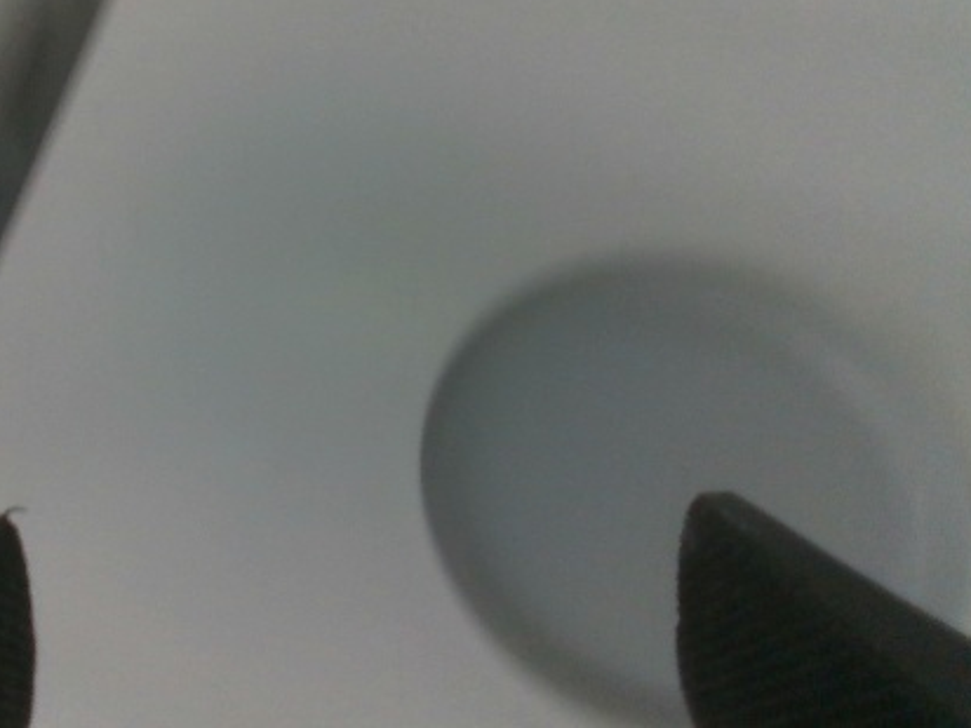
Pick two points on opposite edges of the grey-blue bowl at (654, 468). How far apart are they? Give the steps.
Real size ≈ 18.1 cm
Edge pixels: (450, 573), (897, 382)
Size in the image = √((897 - 450)² + (573 - 382)²) = 486 px
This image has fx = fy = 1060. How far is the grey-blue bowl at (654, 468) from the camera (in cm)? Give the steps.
Distance = focal length × real size / size in the image = 1060 × 18.1 / 486 = 39.5 cm
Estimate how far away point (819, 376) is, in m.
0.39
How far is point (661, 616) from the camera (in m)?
0.35
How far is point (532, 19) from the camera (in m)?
0.48
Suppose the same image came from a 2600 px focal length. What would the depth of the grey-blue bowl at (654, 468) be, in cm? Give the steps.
Distance = focal length × real size / size in the image = 2600 × 18.1 / 486 = 96.8 cm
